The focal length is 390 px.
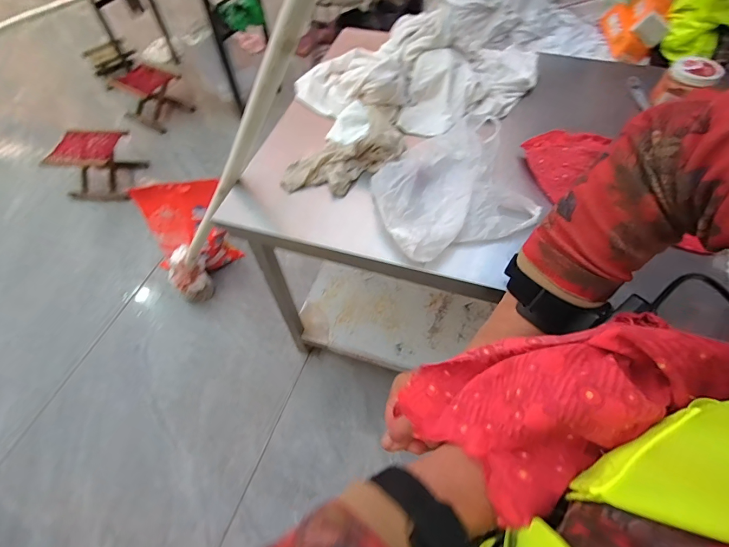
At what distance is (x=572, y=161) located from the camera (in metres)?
0.742

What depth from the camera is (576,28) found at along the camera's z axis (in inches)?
67.24

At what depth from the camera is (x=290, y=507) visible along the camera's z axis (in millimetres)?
1170

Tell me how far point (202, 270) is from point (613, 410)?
1501 mm

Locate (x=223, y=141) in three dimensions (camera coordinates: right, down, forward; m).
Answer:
(-0.861, -0.805, 2.352)

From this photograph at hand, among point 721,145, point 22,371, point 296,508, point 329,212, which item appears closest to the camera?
point 721,145

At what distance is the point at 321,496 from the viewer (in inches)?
46.50

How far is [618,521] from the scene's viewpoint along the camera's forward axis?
190mm

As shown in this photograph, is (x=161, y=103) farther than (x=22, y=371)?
Yes

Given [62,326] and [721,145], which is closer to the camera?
[721,145]

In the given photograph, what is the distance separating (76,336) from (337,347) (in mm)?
1011

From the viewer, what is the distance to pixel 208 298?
1.576 m

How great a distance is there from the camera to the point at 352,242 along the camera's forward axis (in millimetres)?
727

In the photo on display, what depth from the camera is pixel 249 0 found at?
6.458 feet

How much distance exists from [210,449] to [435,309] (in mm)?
892

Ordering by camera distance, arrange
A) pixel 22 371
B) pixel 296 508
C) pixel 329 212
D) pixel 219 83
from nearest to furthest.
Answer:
pixel 329 212 < pixel 296 508 < pixel 22 371 < pixel 219 83

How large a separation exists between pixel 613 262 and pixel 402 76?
83.2 centimetres

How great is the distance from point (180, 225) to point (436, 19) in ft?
3.685

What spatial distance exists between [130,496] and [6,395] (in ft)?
2.271

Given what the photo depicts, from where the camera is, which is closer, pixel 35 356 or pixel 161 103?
pixel 35 356

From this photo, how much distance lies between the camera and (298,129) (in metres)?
0.974

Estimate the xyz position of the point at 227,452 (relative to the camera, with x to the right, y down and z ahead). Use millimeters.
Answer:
(-456, 597, 1285)

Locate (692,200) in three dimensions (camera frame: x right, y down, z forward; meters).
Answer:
(0.185, -0.041, 0.217)
